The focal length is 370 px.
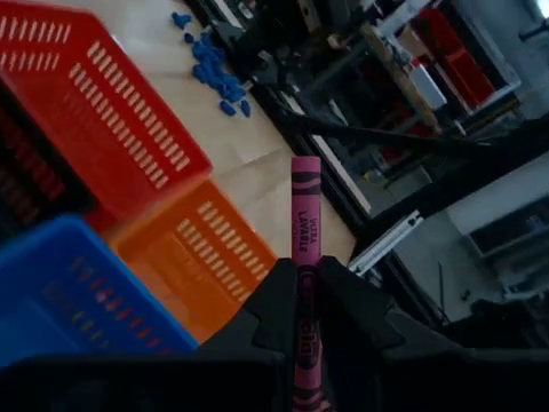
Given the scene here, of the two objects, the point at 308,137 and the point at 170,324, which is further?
the point at 308,137

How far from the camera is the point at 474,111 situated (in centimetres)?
341.3

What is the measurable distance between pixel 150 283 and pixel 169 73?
0.28m

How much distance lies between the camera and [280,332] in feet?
0.20

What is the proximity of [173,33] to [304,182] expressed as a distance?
0.48 metres

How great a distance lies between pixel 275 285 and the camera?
0.08 metres

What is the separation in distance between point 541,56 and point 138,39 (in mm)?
4043

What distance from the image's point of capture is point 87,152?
0.923ft

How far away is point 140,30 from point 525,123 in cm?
51.1

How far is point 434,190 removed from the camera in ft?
1.81

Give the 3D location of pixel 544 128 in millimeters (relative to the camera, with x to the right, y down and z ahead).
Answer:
(350, -100, 474)

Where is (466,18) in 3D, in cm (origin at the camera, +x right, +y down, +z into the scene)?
(177.9, -173.6, 341.6)

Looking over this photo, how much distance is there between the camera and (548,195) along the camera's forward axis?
3.67 metres

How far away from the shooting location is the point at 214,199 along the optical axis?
11.22 inches

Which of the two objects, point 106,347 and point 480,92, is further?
point 480,92

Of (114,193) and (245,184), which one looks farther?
(245,184)

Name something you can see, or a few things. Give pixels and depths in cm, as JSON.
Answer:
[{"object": "magenta crayon", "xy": [304, 223], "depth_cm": 10.0}]

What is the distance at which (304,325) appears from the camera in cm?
9.5
